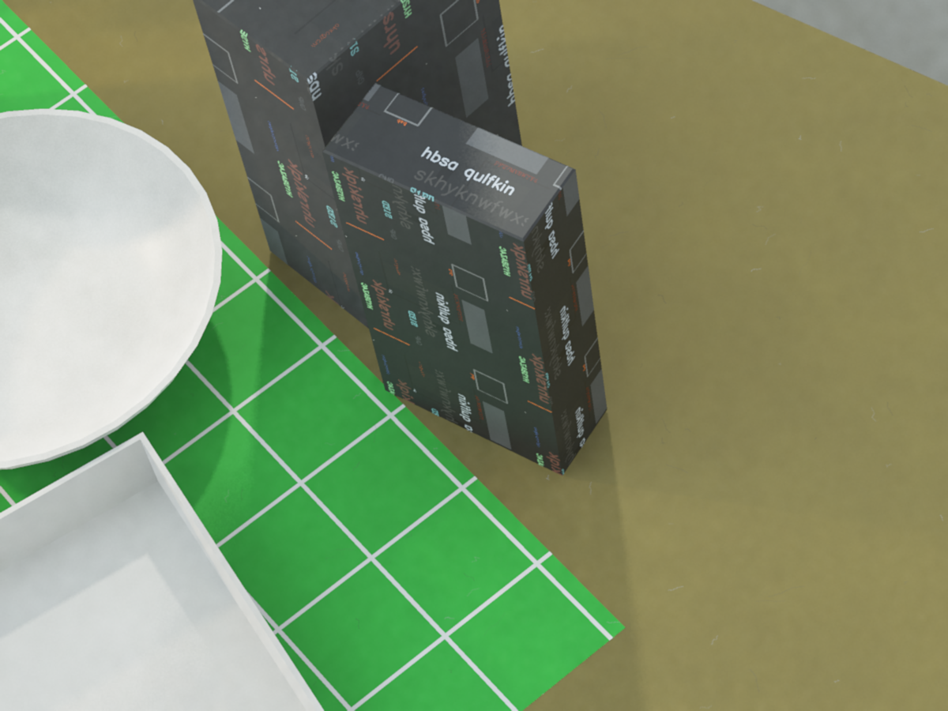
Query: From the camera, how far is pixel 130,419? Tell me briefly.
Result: Maybe 105.8 cm.
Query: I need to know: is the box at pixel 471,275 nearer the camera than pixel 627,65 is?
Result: Yes
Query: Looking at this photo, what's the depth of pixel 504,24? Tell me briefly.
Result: Somewhere near 119.5 cm.
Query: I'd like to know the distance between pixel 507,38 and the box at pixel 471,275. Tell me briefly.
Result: About 25.3 cm apart.
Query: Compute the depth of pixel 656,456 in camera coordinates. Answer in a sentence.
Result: It's roughly 106.2 cm from the lens.
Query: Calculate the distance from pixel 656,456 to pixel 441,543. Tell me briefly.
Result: About 9.5 cm, straight-line.
